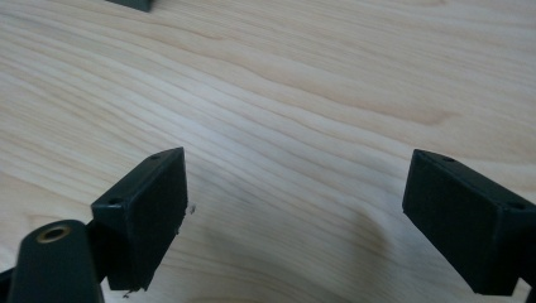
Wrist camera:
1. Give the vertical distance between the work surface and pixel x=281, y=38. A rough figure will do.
0 inches.
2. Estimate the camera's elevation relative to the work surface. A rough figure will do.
4 inches.
